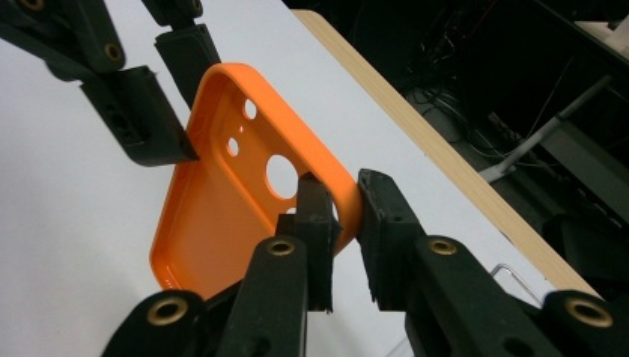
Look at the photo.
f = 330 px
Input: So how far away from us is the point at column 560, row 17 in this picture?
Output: 33.2 inches
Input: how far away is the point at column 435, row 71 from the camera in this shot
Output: 73.8 inches
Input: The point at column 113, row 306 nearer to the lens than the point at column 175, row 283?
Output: no
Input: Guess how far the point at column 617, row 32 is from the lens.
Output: 36.8 inches
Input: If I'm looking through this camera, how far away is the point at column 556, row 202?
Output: 65.5 inches
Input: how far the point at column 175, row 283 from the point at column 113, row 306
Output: 2.7 inches
